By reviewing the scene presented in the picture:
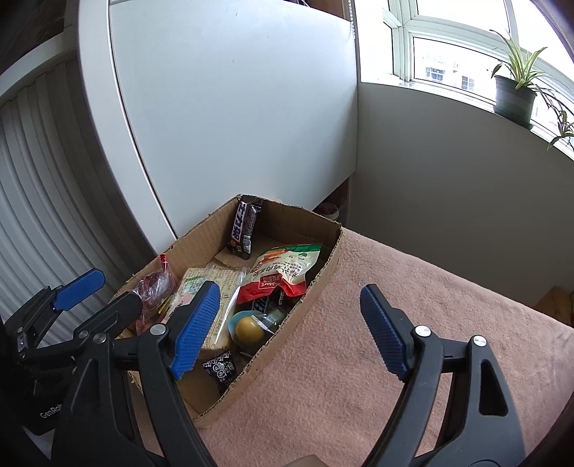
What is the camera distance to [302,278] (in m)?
0.20

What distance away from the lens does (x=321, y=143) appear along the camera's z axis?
0.52 meters

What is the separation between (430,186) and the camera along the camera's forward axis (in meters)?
0.58

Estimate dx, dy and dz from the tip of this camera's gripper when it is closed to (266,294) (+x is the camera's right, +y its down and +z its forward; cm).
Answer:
(-2.0, 2.3, 5.9)

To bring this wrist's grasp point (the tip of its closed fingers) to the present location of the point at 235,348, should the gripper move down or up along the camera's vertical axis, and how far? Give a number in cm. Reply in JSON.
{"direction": "down", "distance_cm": 7.8}

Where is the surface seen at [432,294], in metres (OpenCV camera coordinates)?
(0.179, 0.084, 0.221)

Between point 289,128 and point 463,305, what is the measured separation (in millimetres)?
422

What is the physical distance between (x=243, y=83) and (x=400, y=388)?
1.436 ft

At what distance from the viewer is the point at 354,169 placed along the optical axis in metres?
0.74

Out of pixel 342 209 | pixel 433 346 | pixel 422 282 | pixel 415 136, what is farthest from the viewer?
pixel 342 209

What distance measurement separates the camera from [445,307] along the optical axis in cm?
20.3

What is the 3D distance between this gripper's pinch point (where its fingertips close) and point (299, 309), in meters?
0.07

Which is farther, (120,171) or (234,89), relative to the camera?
(234,89)

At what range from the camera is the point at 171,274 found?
23.1 centimetres

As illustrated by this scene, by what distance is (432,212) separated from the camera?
2.051 feet

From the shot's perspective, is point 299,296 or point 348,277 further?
point 348,277

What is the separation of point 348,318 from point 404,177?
22.81 inches

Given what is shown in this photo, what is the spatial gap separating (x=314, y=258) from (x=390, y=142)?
56.0 centimetres

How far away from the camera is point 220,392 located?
15.0cm

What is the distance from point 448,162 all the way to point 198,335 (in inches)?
27.69

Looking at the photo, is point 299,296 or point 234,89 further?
point 234,89

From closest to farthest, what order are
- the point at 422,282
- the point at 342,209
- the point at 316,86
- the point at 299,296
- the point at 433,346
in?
the point at 433,346, the point at 299,296, the point at 422,282, the point at 316,86, the point at 342,209

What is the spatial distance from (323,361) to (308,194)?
431mm

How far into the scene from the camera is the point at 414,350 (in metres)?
0.07

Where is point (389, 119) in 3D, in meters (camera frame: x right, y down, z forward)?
(0.306, -0.324, 0.564)

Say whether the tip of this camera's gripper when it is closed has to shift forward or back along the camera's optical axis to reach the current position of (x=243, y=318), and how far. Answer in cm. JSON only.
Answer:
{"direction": "forward", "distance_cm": 5.2}

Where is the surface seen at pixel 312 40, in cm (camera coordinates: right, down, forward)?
(5.3, -40.1, 34.7)
